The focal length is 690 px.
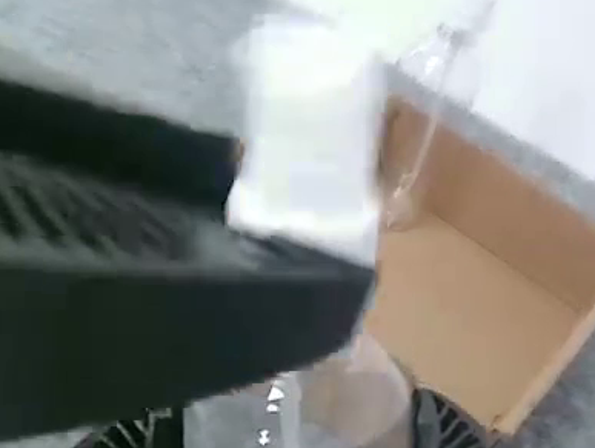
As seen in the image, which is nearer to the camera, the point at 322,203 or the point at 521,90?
the point at 322,203

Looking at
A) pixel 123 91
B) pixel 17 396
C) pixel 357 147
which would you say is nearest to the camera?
pixel 17 396

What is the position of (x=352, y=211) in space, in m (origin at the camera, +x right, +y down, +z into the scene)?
(0.007, -0.002, 0.088)

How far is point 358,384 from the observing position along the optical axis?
0.11 metres

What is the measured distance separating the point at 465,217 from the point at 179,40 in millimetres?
236

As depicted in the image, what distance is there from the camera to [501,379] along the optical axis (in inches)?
12.36

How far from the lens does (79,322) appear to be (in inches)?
2.63

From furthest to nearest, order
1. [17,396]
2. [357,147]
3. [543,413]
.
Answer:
1. [543,413]
2. [357,147]
3. [17,396]

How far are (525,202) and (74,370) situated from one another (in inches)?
12.54

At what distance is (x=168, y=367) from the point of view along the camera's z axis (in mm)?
75

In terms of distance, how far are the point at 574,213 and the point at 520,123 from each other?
0.17 m

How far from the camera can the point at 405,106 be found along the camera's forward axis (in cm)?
37.6

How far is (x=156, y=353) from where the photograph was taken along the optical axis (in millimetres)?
74

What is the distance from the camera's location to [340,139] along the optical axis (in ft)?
0.28

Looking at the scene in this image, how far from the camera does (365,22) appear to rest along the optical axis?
543 millimetres

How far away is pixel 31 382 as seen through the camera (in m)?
0.06

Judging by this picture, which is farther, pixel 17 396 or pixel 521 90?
pixel 521 90

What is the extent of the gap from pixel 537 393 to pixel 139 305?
0.20 metres

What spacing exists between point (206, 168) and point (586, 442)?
25.2 centimetres

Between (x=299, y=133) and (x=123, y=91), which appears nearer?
(x=299, y=133)

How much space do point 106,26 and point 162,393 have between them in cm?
44.3

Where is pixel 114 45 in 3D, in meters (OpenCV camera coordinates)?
(-0.119, -0.115, 0.459)

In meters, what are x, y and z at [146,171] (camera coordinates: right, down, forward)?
(-0.024, -0.008, 0.112)
